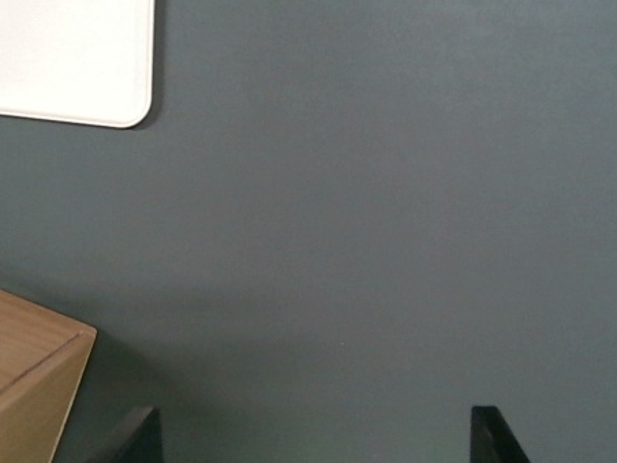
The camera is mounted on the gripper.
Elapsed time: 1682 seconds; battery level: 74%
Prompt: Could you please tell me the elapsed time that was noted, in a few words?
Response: 1682 seconds

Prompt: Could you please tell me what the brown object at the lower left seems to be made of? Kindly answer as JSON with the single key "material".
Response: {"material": "wood"}

Prompt: At what distance from the camera does the spot at pixel column 228, row 112 appear, in cm? Leave out the unit.
Response: 57.7

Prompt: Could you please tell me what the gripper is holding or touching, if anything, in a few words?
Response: Nothing at all

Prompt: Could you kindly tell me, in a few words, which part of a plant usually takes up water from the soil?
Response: The roots

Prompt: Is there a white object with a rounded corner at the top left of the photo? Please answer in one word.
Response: Yes

Prompt: Tell me how far into the scene the tray @ column 23, row 43 sits, measured from the camera. Report lengths in cm. Leave out the unit.
Response: 57.6

